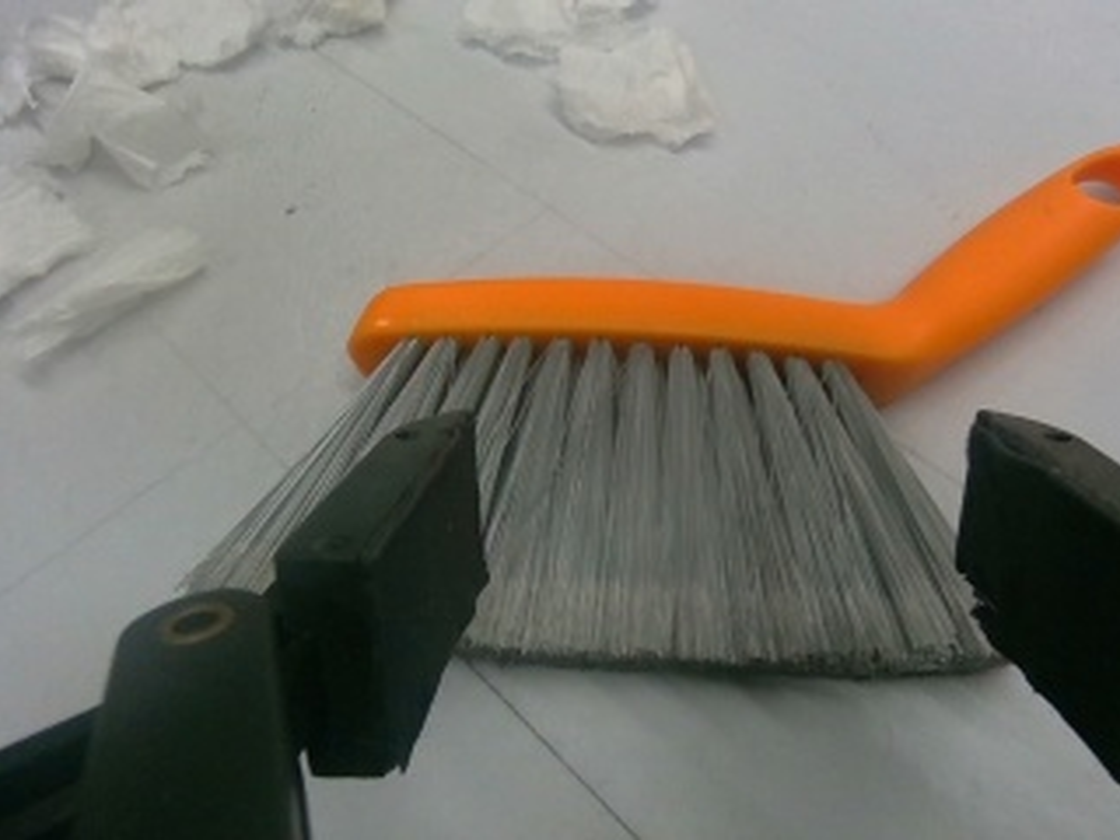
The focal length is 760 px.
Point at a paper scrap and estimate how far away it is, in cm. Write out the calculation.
Pixel: (631, 92)
Edge pixels: (560, 110), (697, 80)
Size in the image = sqrt((697 - 560)^2 + (110 - 80)^2) = 140 px
Physical size ≈ 4.2 cm
Distance = focal length * physical size / size in the image = 760 * 4.2 / 140 = 22.8 cm
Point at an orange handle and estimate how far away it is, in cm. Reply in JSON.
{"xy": [1027, 250], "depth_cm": 17.4}
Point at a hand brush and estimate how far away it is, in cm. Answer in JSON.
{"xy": [719, 533], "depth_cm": 13.0}
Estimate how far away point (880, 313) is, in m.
0.161
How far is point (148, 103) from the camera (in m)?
0.198
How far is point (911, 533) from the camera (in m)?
0.123
